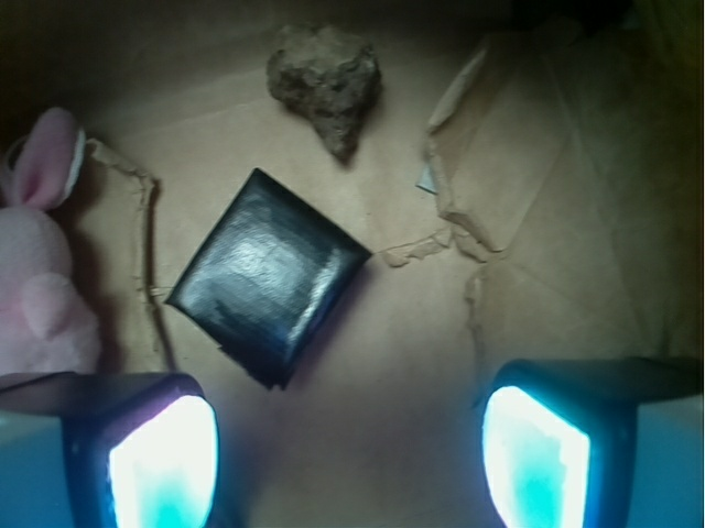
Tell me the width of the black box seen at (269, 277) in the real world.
1.6 inches

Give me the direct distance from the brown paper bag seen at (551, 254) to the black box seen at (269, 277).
3.7 inches

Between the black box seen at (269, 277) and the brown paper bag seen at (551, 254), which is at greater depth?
the brown paper bag

